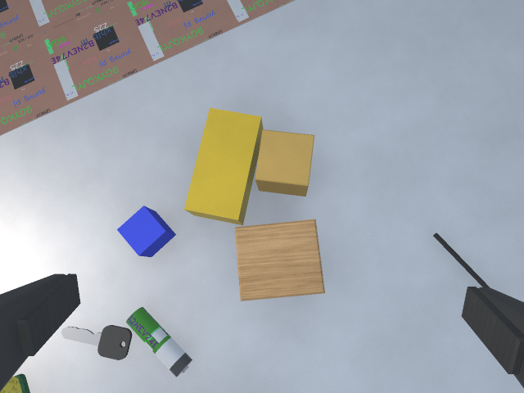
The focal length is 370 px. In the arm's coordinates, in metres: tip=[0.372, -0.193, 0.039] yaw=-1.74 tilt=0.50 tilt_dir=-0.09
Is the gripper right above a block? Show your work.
Block: pixel (278, 260)
Spot straight below the gripper: (278, 283)
Error right in the image ≈ 0.000 m
Error up in the image ≈ 0.011 m
Image right, in the arm's axes = (cos(yaw), sin(yaw)) = (cos(-1.74), sin(-1.74)) = (-0.168, -0.986)
Image up, in the arm's axes = (-sin(yaw), cos(yaw)) = (0.986, -0.168)
Move = error right * image right + error up * image up = 0.000 * (-0.168, -0.986) + 0.011 * (0.986, -0.168) = (0.011, -0.002) m
Target = tip + move = (0.372, -0.193) + (0.011, -0.002) = (0.383, -0.195) m
Distance to move = sqrt(0.011^2 + (-0.002)^2) = 0.011 m
Lined up (within 0.02 m)? 0.011 < 0.02, so yes
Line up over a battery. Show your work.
Battery: pixel (159, 341)
Spot straight below the gripper: (278, 283)
Error right in the image ≈ -0.078 m
Error up in the image ≈ -0.042 m
Image right, in the arm's axes = (cos(yaw), sin(yaw)) = (cos(-1.74), sin(-1.74)) = (-0.168, -0.986)
Image up, in the arm's axes = (-sin(yaw), cos(yaw)) = (0.986, -0.168)
Move = error right * image right + error up * image up = -0.078 * (-0.168, -0.986) + (-0.042) * (0.986, -0.168) = (-0.028, 0.084) m
Target = tip + move = (0.372, -0.193) + (-0.028, 0.084) = (0.344, -0.109) m
Distance to move = sqrt((-0.028)^2 + 0.084^2) = 0.089 m
Lined up before the move (within 0.02 m)? 0.089 >= 0.02, so no
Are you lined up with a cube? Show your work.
Cube: pixel (284, 162)
Spot straight below the gripper: (278, 283)
Error right in the image ≈ 0.002 m
Error up in the image ≈ 0.075 m
Image right, in the arm's axes = (cos(yaw), sin(yaw)) = (cos(-1.74), sin(-1.74)) = (-0.168, -0.986)
Image up, in the arm's axes = (-sin(yaw), cos(yaw)) = (0.986, -0.168)
Move = error right * image right + error up * image up = 0.002 * (-0.168, -0.986) + 0.075 * (0.986, -0.168) = (0.074, -0.015) m
Target = tip + move = (0.372, -0.193) + (0.074, -0.015) = (0.446, -0.208) m
Distance to move = sqrt(0.074^2 + (-0.015)^2) = 0.076 m
Lined up (within 0.02 m)? 0.076 >= 0.02, so no
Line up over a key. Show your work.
Key: pixel (103, 340)
Spot straight below the gripper: (278, 283)
Error right in the image ≈ -0.121 m
Error up in the image ≈ -0.044 m
Image right, in the arm's axes = (cos(yaw), sin(yaw)) = (cos(-1.74), sin(-1.74)) = (-0.168, -0.986)
Image up, in the arm's axes = (-sin(yaw), cos(yaw)) = (0.986, -0.168)
Move = error right * image right + error up * image up = -0.121 * (-0.168, -0.986) + (-0.044) * (0.986, -0.168) = (-0.023, 0.127) m
Target = tip + move = (0.372, -0.193) + (-0.023, 0.127) = (0.349, -0.066) m
Distance to move = sqrt((-0.023)^2 + 0.127^2) = 0.129 m
Lined up before the move (within 0.02 m)? 0.129 >= 0.02, so no
